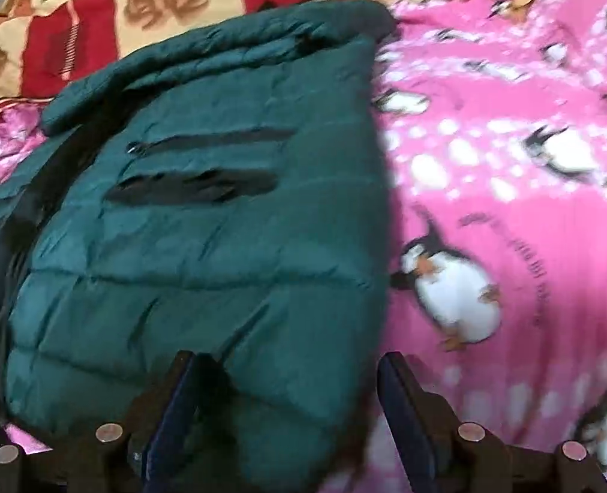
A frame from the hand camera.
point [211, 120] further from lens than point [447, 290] Yes
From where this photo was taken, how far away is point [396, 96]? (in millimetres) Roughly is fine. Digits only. 237
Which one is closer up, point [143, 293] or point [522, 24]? point [143, 293]
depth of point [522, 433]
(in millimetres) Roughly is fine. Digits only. 106
